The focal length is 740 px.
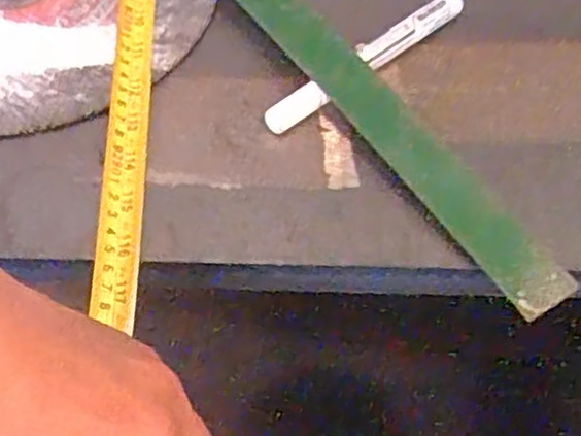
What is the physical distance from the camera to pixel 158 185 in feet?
1.242

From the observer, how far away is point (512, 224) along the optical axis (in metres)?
0.439

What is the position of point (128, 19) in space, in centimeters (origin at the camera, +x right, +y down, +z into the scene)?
(-9.5, -11.7, 43.1)

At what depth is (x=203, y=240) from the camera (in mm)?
356

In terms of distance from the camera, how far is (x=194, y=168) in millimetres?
385

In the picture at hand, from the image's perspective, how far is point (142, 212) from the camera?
36.7 centimetres

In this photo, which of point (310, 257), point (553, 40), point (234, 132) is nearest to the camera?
point (310, 257)

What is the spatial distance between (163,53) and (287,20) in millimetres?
74

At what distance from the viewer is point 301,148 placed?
1.306 ft

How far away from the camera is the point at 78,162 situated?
1.258 ft

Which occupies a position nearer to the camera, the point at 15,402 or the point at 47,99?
the point at 15,402

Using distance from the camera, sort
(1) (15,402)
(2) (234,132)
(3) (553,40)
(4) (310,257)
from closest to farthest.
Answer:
(1) (15,402), (4) (310,257), (2) (234,132), (3) (553,40)

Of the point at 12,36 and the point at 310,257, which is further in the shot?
the point at 12,36

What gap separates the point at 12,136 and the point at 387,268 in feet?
0.687

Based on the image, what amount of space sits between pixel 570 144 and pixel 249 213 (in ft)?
0.578

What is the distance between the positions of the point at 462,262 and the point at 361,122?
9.6 cm

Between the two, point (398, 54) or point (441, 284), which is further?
point (398, 54)

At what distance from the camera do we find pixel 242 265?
1.163 ft

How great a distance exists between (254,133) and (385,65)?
0.088 m

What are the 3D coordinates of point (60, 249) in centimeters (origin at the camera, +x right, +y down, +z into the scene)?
(-11.3, 1.6, 35.4)

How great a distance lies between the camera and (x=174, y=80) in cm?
42.1

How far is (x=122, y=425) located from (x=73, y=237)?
0.150 metres

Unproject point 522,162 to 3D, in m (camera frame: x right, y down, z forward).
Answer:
(0.123, -0.029, 0.413)
